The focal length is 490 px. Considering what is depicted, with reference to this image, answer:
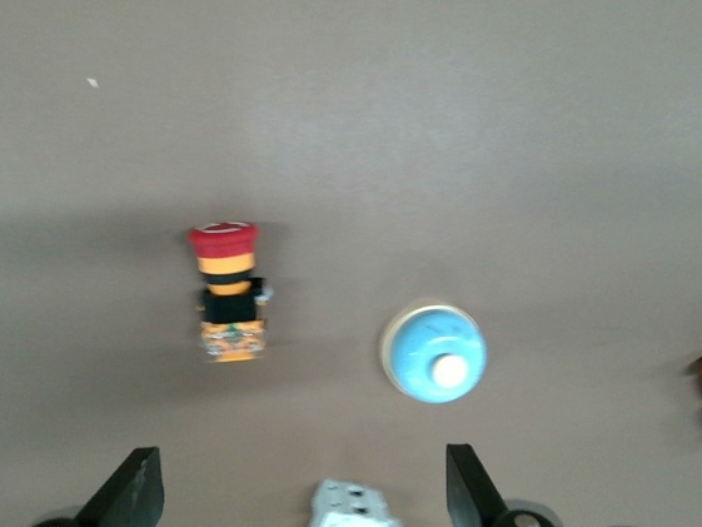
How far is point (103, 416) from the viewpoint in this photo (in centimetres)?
29.7

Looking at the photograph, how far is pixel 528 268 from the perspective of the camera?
0.324 m

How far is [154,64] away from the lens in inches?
10.56

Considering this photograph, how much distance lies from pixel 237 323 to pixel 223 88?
13.4 centimetres

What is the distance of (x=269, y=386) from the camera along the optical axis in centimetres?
31.1

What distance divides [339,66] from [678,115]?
22.3cm

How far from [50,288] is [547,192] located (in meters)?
0.313

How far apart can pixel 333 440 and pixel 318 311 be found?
9.2cm

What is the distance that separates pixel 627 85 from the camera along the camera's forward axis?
1.024 ft

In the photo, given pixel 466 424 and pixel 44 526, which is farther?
pixel 466 424

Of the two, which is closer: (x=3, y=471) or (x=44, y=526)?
(x=44, y=526)

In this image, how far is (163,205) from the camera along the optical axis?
0.282 meters

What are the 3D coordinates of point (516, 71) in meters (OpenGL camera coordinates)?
(0.100, 0.117, -0.300)

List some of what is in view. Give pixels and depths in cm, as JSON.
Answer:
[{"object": "red pushbutton", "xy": [230, 288], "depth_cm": 26.9}]

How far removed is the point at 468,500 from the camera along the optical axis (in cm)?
12.0

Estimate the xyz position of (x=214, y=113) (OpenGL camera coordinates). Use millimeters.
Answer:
(-79, 86, -278)

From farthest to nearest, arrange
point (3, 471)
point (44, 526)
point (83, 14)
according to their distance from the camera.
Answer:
point (3, 471) → point (83, 14) → point (44, 526)

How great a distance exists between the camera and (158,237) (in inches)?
11.19
